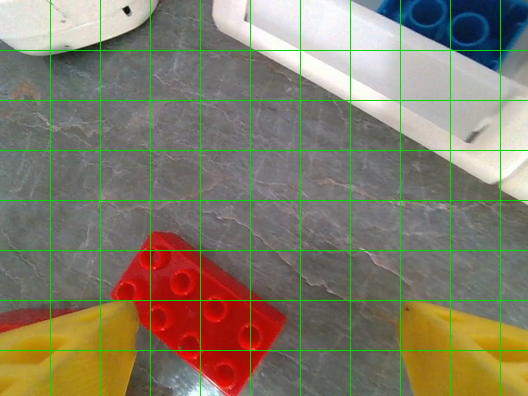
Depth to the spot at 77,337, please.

0.069 meters

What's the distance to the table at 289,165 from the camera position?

0.144 meters

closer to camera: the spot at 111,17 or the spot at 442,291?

the spot at 442,291

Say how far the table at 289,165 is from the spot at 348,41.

0.056 meters

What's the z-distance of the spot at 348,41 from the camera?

0.106 meters

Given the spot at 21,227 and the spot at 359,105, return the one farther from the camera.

the spot at 21,227

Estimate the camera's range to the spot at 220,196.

0.147 meters

